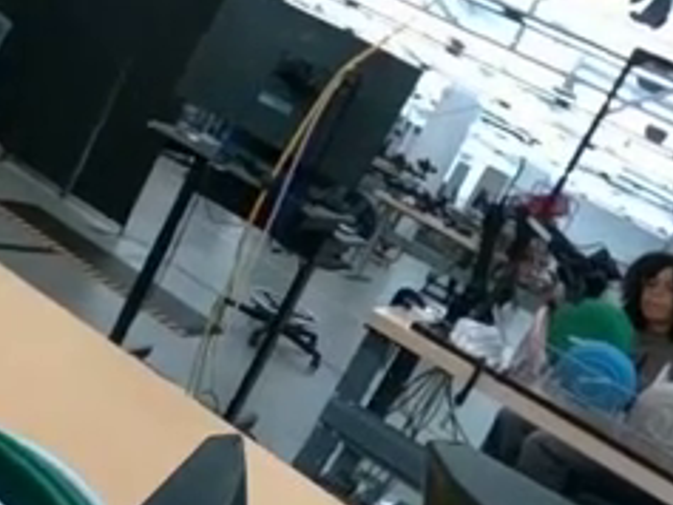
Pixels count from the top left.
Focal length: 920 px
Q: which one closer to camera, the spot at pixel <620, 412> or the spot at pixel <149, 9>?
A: spot at pixel <620, 412>
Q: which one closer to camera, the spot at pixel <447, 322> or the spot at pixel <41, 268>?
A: spot at pixel <447, 322>
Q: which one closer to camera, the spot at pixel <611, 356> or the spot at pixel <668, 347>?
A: spot at pixel <611, 356>
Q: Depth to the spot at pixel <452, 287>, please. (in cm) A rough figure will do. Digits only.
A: 287
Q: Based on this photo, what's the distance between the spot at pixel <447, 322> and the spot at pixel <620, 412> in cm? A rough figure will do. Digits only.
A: 58
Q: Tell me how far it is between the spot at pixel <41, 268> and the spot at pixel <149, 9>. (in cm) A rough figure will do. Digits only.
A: 189
